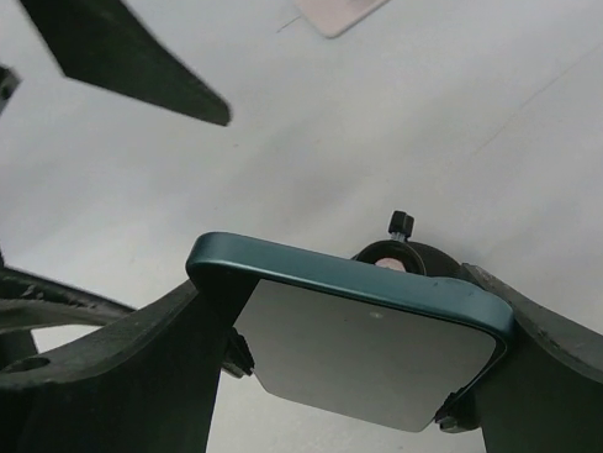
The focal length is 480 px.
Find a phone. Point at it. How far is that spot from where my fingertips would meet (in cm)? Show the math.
Where the fingertips would meet: pixel (345, 274), depth ~ 14.9 cm
Phone: pixel (350, 338), depth ~ 11.9 cm
Forward = object depth - fingertip depth = 11.9 - 14.9 = -3.0 cm
Right of the fingertips ~ 0.2 cm
Down from the fingertips ~ 1.3 cm
Distance = sqrt(forward**2 + right**2 + down**2) = sqrt((-3.0)**2 + 0.2**2 + 1.3**2) = 3.3 cm
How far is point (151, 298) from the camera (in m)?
0.374
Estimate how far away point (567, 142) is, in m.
0.361
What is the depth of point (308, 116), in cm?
40.1
